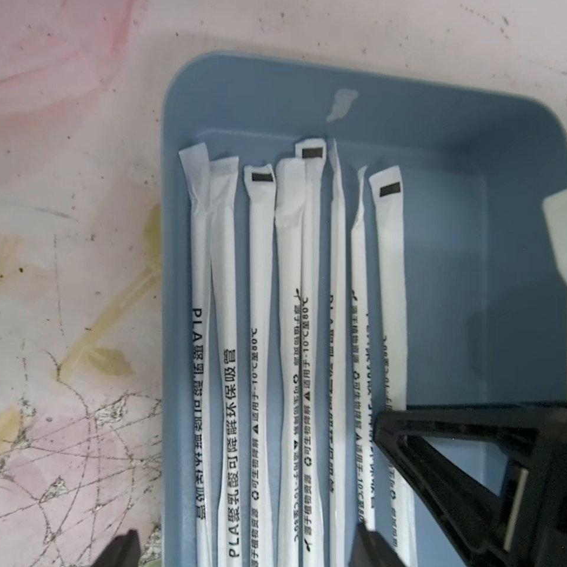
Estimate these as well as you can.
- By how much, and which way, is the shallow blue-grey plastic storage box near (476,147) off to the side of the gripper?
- About 120 millimeters to the right, I think.
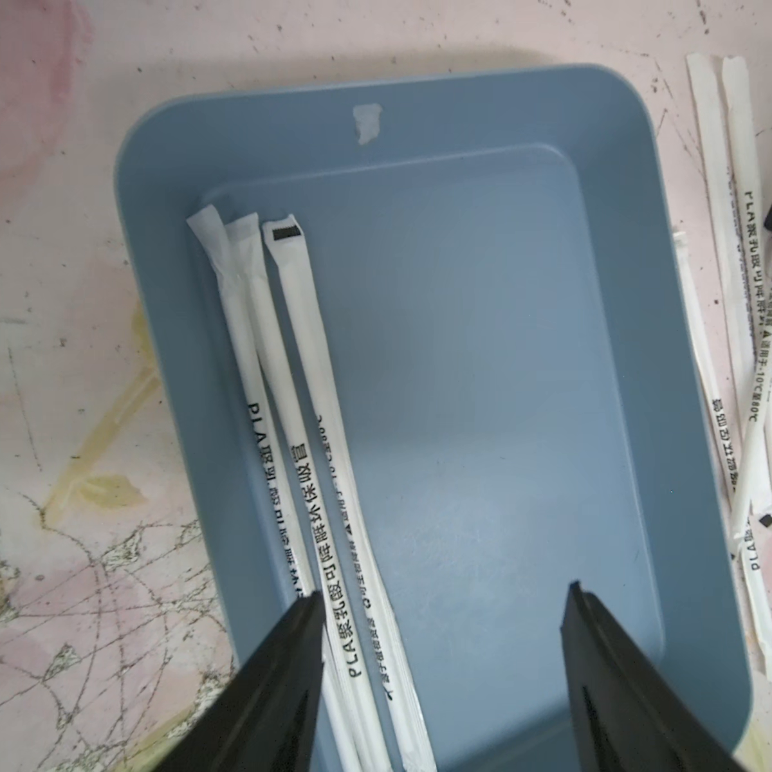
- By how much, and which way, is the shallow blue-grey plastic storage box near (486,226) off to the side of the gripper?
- About 17 millimeters to the right, I think.
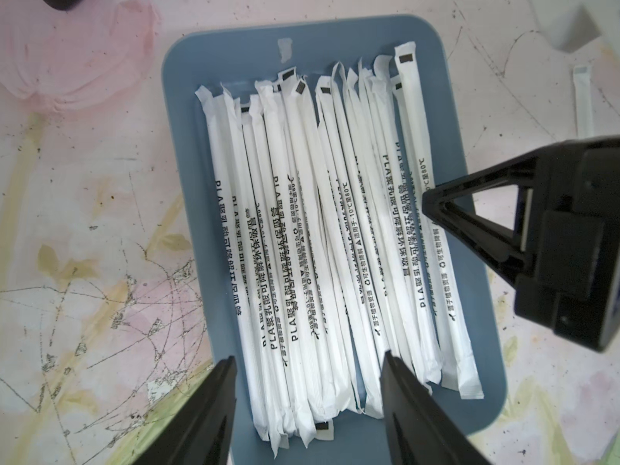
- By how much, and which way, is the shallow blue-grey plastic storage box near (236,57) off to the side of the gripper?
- About 50 millimeters to the left, I think.
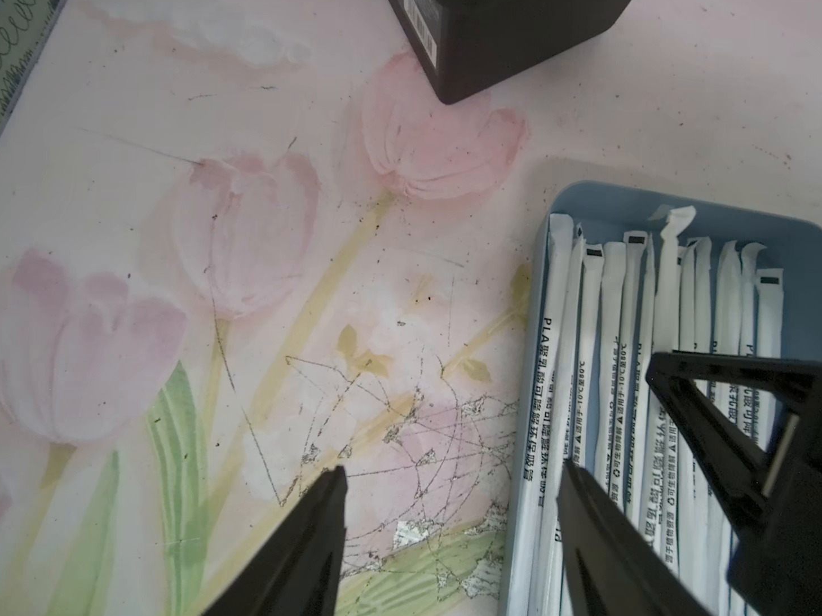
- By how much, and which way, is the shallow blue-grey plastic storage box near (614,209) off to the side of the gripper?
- About 101 millimeters to the right, I think.
